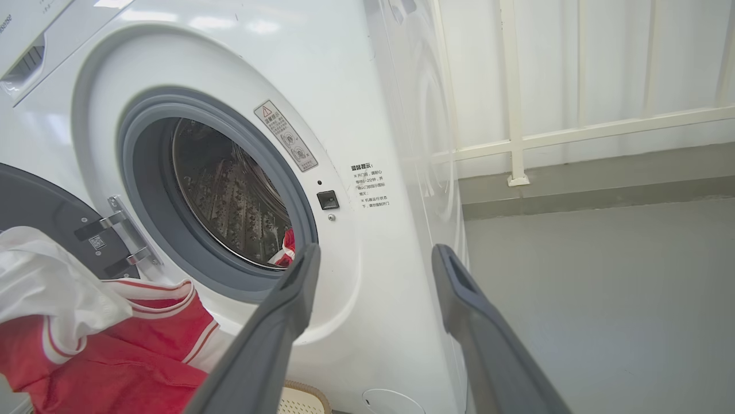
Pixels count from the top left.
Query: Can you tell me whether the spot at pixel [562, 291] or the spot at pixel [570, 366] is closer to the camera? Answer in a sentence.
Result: For the spot at pixel [562, 291] versus the spot at pixel [570, 366], closer to the camera is the spot at pixel [570, 366].
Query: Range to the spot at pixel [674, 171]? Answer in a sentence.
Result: The distance from the camera to the spot at pixel [674, 171] is 732 millimetres.
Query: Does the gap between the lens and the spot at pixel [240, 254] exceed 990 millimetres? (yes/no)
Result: no
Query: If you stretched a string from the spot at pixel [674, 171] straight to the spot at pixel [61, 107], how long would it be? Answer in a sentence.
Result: In the real scene, the spot at pixel [674, 171] and the spot at pixel [61, 107] are separated by 1295 millimetres, point to point.
